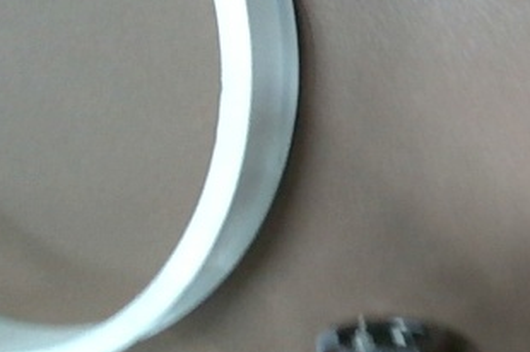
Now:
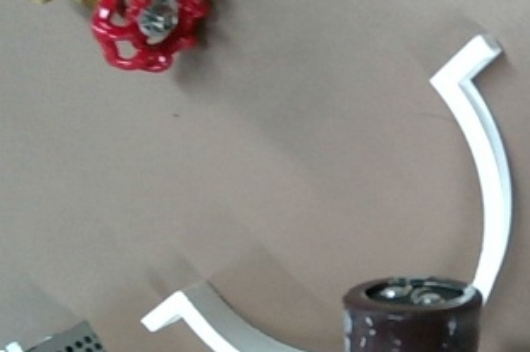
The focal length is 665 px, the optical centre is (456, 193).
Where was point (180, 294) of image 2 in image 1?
out of view
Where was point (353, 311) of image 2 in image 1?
moved
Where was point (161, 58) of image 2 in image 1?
out of view
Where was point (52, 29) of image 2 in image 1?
out of view
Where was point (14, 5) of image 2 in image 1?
out of view
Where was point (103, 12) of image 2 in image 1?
out of view
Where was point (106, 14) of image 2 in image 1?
out of view
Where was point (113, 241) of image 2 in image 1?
out of view
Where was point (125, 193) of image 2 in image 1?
out of view
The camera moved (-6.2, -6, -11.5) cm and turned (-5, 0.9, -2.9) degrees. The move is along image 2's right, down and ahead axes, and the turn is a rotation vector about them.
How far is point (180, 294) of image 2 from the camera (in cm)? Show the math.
Same point in image 1: out of view, so can't triangulate
Depth by eye ~ 29.1 cm
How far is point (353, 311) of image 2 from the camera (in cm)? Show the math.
Same point in image 1: it moved, so can't triangulate
Depth by eye ~ 13.9 cm
